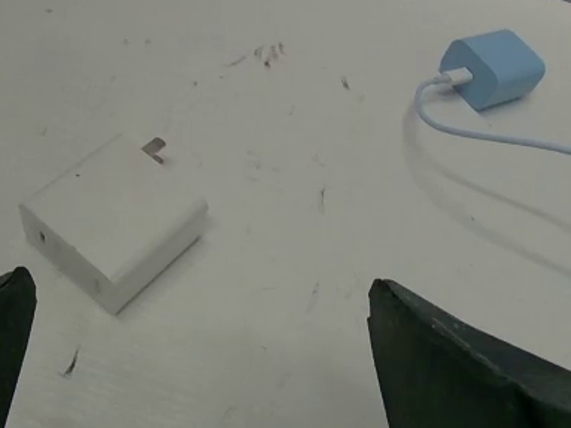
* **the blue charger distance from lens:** 35cm
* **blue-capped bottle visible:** nope
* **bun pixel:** not in view
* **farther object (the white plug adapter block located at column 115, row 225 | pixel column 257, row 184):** pixel column 257, row 184
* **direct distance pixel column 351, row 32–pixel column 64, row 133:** 20cm
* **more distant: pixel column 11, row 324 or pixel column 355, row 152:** pixel column 355, row 152
